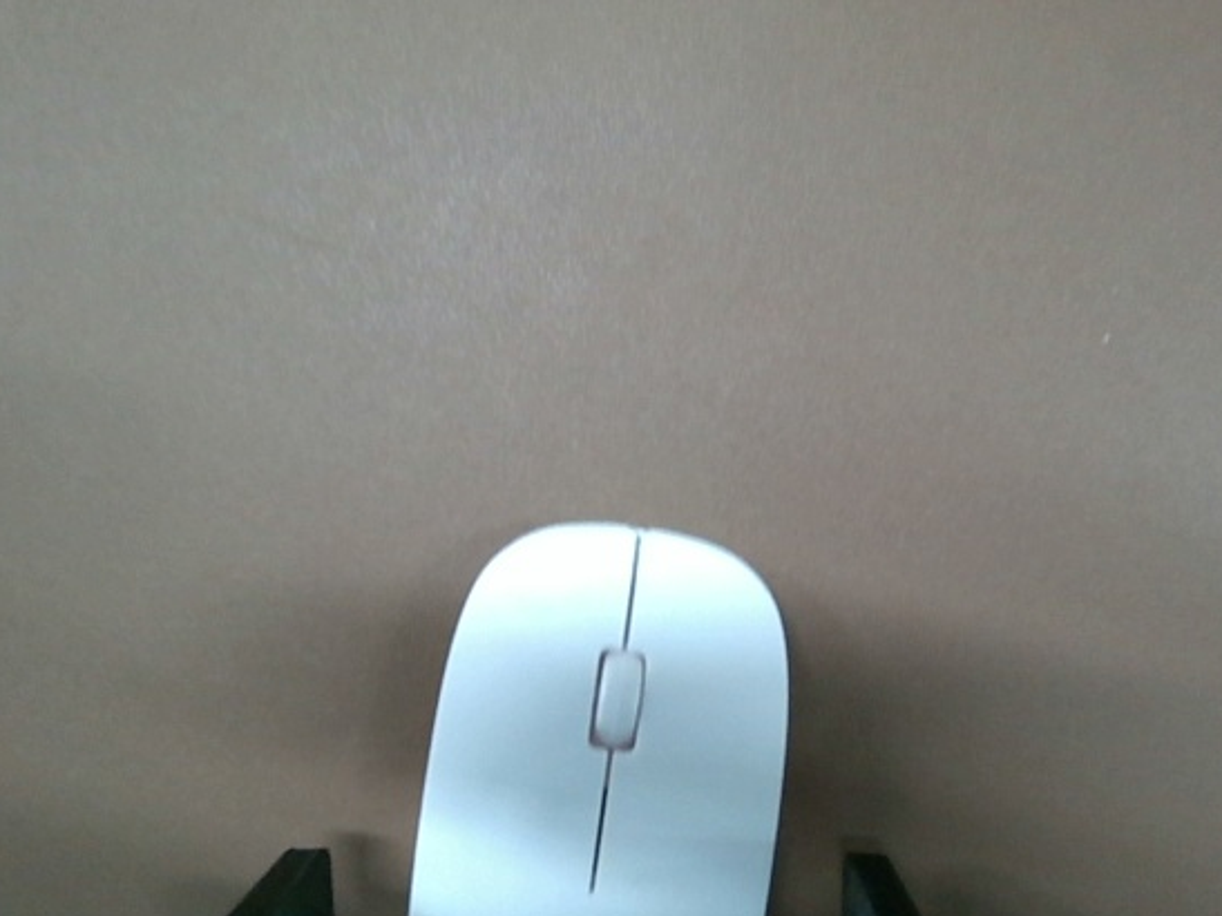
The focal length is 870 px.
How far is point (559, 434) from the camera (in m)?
0.155
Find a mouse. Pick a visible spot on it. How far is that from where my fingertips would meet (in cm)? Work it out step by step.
Where the fingertips would meet: pixel (589, 873), depth: about 16.4 cm
Mouse: pixel (595, 850), depth: about 13.9 cm
Ahead = object depth - fingertip depth = 13.9 - 16.4 = -2.5 cm
Right of the fingertips: about 0.3 cm
Down from the fingertips: about -1.3 cm
Straight-line distance = sqrt(ahead^2 + right^2 + down^2) = sqrt((-2.5)^2 + 0.3^2 + (-1.3)^2) = 2.8 cm
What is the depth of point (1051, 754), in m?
0.162
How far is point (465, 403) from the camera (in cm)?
15.5
